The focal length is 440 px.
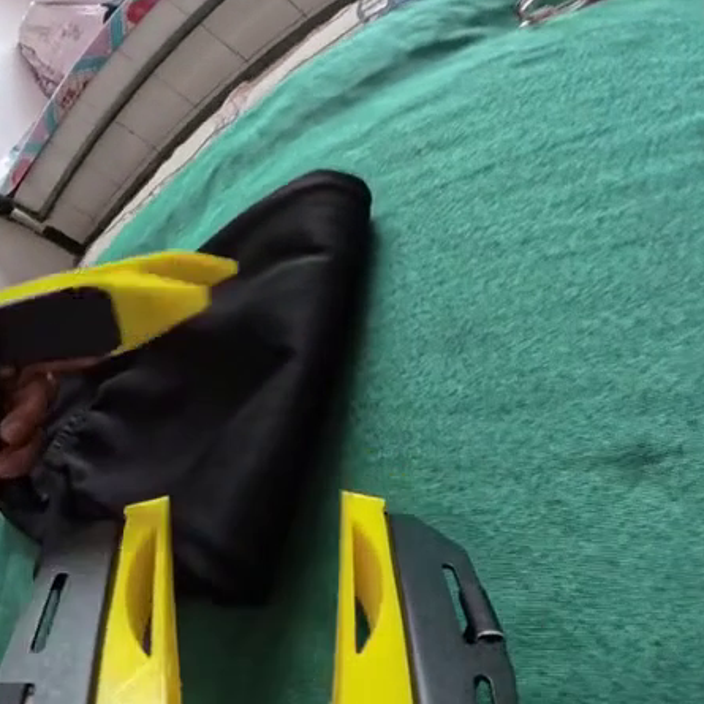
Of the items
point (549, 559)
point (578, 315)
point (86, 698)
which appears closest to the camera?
point (86, 698)

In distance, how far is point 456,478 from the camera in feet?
0.552

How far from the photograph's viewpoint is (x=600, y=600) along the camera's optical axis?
115 mm

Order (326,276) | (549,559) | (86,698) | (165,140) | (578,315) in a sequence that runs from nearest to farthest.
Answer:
(86,698)
(549,559)
(578,315)
(326,276)
(165,140)

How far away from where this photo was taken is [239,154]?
0.513 metres

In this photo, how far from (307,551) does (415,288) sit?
14.1 cm

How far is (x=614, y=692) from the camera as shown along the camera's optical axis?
95 mm

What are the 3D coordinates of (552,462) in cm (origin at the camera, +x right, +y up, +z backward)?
(7.3, -3.5, -15.1)

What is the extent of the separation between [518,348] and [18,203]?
2009 millimetres

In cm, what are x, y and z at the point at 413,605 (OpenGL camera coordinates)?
(1.4, -4.8, -7.7)

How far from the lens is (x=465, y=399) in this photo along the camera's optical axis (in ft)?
0.610

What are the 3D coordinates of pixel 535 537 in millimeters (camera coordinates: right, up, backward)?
(65, -58, -139)

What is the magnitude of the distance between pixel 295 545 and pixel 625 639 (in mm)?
142

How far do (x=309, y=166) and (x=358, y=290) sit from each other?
0.181m

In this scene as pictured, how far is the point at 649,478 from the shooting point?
129 mm

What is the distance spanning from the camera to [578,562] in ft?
0.414

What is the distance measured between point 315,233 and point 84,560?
204 millimetres

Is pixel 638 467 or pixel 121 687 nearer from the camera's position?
pixel 121 687

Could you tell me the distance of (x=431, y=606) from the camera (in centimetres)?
7.8

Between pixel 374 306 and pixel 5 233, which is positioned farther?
pixel 5 233

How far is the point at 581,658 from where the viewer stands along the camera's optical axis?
0.107 meters

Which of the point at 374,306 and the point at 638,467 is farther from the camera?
the point at 374,306

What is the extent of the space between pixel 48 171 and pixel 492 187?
178.2 cm
